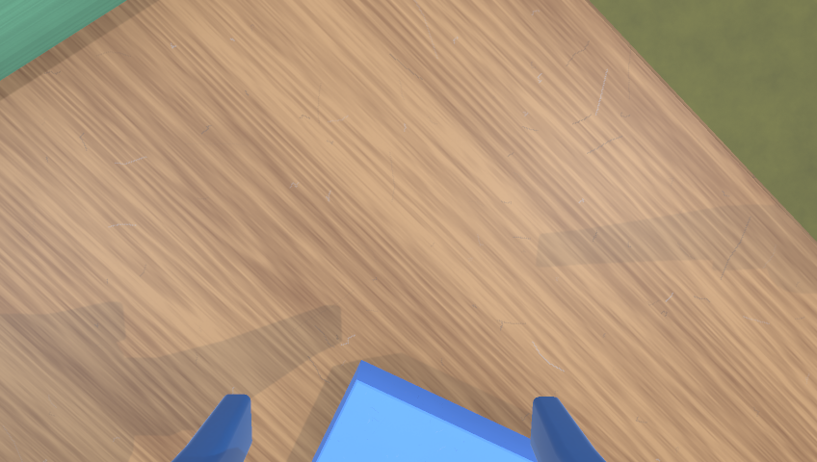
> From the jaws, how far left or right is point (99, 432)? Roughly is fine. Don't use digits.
left one hundred thirty-four millimetres
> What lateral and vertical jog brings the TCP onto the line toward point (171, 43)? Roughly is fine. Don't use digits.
left ninety-three millimetres / up ninety-six millimetres
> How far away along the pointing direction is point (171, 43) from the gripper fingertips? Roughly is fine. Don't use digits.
one hundred forty-one millimetres
